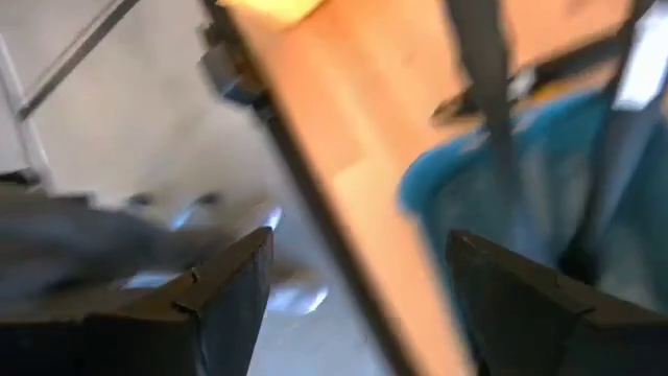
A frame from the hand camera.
Which way to the grey-blue tray at 543,179 from the tool tip, left or right?
=> right
If the gripper moves 0.06 metres in the direction it points, is it still short of the grey-blue tray at 543,179, or not? Return a boolean.
=> true
